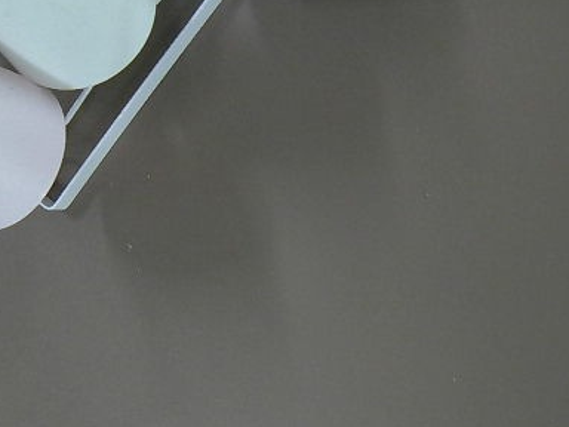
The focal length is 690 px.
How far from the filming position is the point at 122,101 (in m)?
0.407

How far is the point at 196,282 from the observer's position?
0.399 m

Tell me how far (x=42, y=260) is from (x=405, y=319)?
0.715 ft

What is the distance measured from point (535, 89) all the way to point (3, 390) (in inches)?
13.98

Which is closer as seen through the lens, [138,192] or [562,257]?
[562,257]

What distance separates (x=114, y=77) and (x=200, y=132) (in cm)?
6.0

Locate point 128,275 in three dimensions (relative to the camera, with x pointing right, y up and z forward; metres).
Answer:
(-0.091, -0.036, 0.408)

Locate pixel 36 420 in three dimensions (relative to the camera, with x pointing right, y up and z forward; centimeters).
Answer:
(-15.1, -12.6, 42.1)

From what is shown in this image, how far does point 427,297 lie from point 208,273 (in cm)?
12.5

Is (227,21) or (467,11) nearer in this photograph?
(467,11)

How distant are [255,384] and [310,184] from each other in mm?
118

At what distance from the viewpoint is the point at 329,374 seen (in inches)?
15.00

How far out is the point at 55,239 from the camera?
418 millimetres

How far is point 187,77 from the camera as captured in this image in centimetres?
40.0

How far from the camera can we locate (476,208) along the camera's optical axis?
36.4cm

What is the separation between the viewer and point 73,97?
40.8 centimetres

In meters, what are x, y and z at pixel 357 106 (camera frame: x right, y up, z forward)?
(0.040, 0.058, 0.378)

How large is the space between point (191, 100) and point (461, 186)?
0.520ft

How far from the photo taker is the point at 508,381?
1.179ft

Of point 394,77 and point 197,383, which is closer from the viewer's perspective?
point 394,77

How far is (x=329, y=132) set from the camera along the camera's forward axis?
15.02 inches
